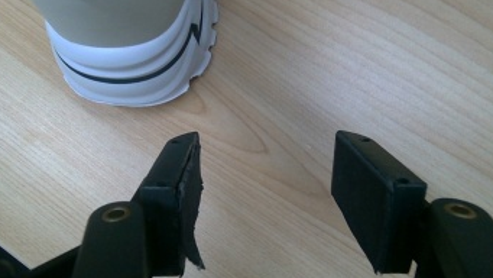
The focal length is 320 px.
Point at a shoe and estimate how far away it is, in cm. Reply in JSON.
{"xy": [132, 18], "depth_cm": 11.7}
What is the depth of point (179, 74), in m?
0.152
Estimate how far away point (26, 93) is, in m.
0.171
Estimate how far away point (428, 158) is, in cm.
16.7
